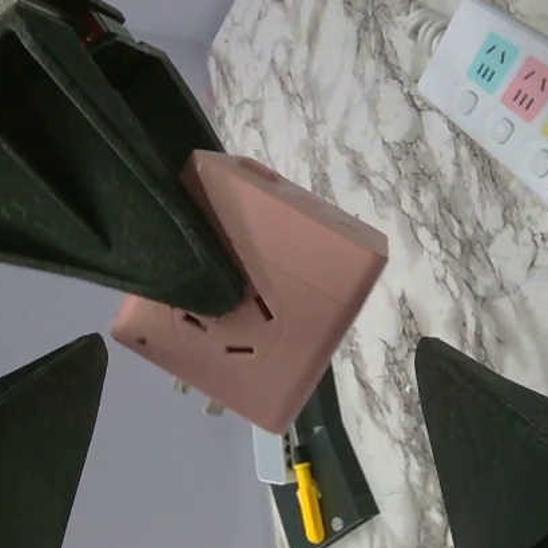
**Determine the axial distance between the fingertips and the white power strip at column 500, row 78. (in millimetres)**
268 millimeters

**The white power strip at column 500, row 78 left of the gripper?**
No

